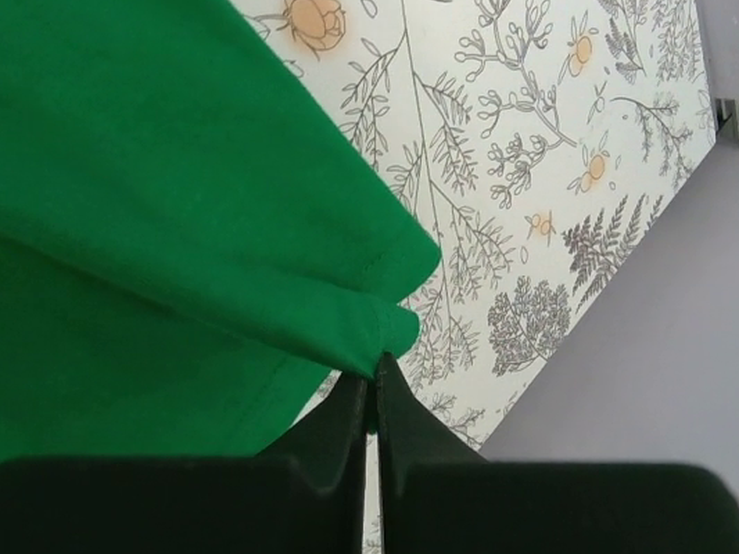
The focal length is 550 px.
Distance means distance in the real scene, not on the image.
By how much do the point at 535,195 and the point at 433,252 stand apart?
2.85 inches

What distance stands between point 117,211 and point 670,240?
0.335m

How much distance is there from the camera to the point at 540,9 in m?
0.219

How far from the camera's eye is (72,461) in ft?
0.112

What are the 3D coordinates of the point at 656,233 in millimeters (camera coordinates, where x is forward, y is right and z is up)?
(357, 190, 29)

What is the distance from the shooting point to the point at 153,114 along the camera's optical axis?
0.454 feet

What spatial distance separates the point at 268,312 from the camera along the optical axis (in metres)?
0.151

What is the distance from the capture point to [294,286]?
16.0 centimetres

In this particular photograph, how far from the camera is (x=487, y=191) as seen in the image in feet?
0.756

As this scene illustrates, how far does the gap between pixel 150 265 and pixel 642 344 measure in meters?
0.278

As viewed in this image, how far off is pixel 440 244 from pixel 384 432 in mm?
143

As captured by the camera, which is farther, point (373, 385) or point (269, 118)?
point (269, 118)

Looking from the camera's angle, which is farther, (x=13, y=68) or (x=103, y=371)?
(x=103, y=371)

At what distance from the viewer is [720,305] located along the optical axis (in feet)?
1.000

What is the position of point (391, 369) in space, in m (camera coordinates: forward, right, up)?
(0.128, 0.005, -0.022)

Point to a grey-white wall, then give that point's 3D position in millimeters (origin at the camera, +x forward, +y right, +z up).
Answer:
(710, 371), at (284, 182, -51)

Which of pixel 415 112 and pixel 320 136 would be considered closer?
pixel 320 136

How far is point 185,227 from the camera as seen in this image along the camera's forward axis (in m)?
0.146
